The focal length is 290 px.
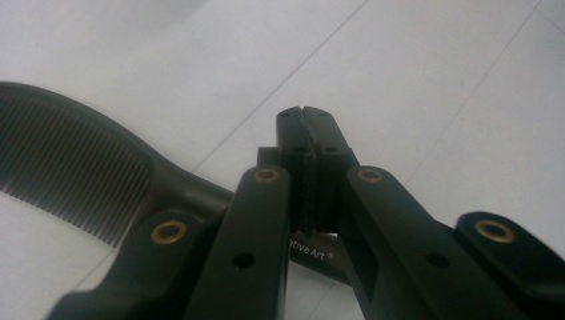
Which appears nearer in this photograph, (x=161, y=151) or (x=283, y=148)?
(x=283, y=148)

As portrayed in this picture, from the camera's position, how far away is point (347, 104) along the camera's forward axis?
16.8 centimetres

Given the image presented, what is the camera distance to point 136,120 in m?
0.149

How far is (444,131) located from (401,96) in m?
0.033

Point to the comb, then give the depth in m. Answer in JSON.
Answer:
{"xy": [81, 166], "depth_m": 0.136}

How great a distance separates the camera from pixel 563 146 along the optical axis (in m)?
0.186

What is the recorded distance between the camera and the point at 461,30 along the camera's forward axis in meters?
0.193

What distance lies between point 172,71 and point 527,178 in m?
0.220

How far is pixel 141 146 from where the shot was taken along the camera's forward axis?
0.139 m

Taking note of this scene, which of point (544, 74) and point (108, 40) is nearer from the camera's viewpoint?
point (108, 40)

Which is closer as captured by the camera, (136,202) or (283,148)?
(283,148)

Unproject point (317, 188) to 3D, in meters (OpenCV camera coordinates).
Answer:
(0.012, 0.009, 0.091)

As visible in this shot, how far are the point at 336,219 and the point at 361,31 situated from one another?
0.138 m

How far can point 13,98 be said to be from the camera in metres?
0.138

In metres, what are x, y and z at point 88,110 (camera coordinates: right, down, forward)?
(-0.095, -0.024, 0.141)

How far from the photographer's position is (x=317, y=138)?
0.097 metres

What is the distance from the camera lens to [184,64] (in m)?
0.159

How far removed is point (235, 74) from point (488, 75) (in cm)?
16.5
